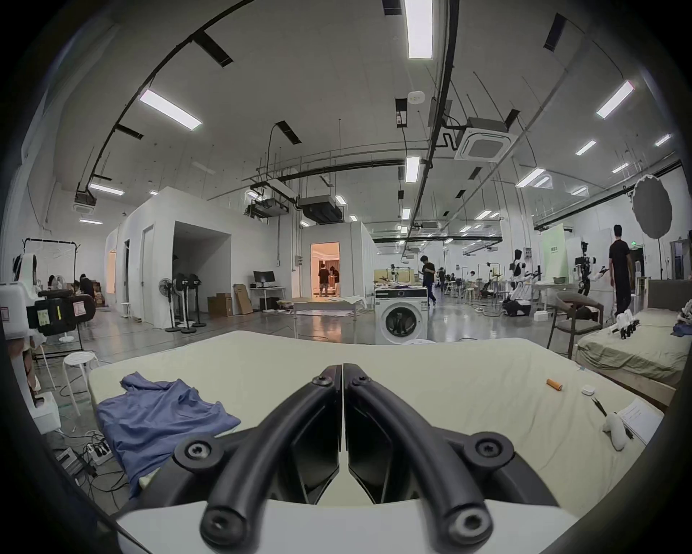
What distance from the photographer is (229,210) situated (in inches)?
205.26

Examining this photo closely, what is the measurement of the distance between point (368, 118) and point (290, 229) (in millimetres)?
4573

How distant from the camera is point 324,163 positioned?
6.73 metres

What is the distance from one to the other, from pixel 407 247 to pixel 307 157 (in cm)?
536.9

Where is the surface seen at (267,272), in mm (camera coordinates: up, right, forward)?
(172, -2603, 6448)

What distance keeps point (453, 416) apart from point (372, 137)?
6849 mm

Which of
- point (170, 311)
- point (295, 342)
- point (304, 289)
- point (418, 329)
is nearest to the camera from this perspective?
point (295, 342)

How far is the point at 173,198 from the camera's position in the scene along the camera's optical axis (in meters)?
3.34

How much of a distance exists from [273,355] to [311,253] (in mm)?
6926

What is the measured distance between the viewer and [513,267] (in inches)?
152.93

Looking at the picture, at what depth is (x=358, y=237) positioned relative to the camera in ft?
24.44

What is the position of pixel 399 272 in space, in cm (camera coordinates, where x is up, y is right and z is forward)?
(21.0, 215.6, 808.9)

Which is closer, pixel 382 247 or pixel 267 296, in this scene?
pixel 267 296

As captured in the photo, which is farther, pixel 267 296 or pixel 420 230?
pixel 420 230

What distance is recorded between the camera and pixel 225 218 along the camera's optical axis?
507.6 cm

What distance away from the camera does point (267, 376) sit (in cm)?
73.0

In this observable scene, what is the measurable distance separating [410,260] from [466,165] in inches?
185.71

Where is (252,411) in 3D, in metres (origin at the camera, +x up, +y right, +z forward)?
(-0.399, -0.281, 0.484)

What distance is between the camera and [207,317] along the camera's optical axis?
15.121ft

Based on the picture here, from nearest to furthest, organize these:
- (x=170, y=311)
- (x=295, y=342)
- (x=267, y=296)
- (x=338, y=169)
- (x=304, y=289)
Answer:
(x=295, y=342), (x=170, y=311), (x=338, y=169), (x=267, y=296), (x=304, y=289)

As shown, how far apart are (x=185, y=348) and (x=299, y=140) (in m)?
6.58

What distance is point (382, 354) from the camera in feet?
3.28

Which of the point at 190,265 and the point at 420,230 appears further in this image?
the point at 420,230
